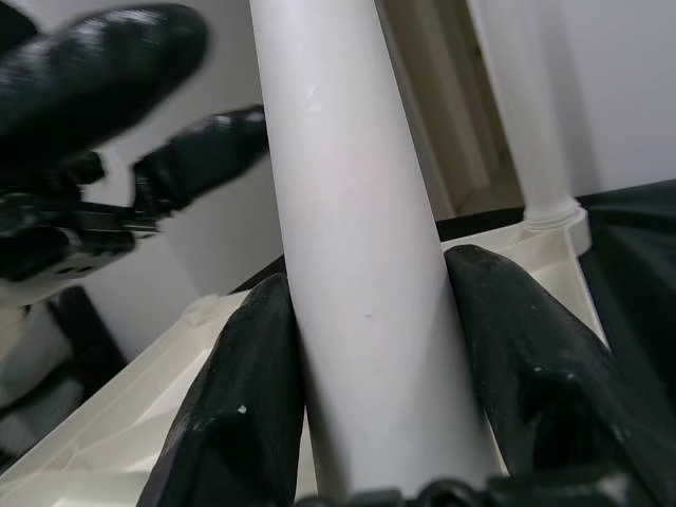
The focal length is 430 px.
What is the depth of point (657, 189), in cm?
42.8
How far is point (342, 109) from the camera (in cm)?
8.3
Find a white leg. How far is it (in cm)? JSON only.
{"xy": [395, 421], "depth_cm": 7.0}
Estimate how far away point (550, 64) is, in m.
0.448
